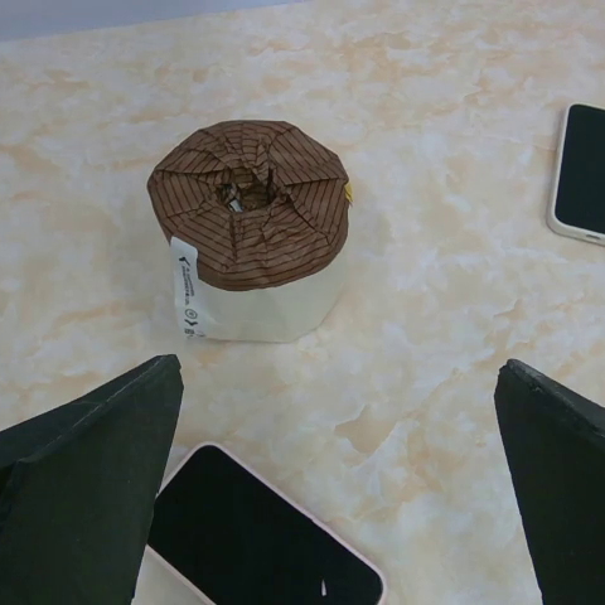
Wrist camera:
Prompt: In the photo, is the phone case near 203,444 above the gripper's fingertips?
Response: No.

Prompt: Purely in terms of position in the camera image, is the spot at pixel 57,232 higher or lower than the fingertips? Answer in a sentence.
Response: The spot at pixel 57,232 is higher in the camera image.

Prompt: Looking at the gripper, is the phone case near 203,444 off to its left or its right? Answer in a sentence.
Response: In this image, the phone case near 203,444 sits on the gripper's left.

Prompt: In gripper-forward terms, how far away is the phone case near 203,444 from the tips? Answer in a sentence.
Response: Along where the gripper points, the separation between its tips and the phone case near 203,444 is 8.1 cm.

